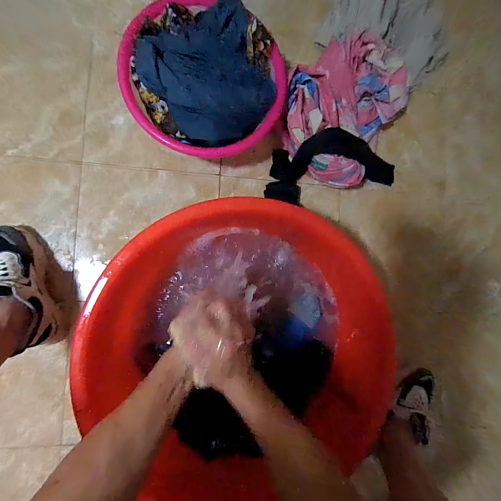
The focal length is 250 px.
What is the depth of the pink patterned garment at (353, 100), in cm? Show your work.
Opposite edges: (350, 35), (349, 188)
Real size ≈ 35.4 cm
Size in pixels = sqrt((350 - 349)^2 + (188 - 35)^2) = 153 px
Depth = focal length * real size / size in pixels = 250 * 35.4 / 153 = 57.8 cm
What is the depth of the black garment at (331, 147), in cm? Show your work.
Opposite edges: (263, 194), (394, 165)
Real size ≈ 31.4 cm
Size in pixels = sqrt((394 - 263)^2 + (194 - 165)^2) = 134 px
Depth = focal length * real size / size in pixels = 250 * 31.4 / 134 = 58.6 cm
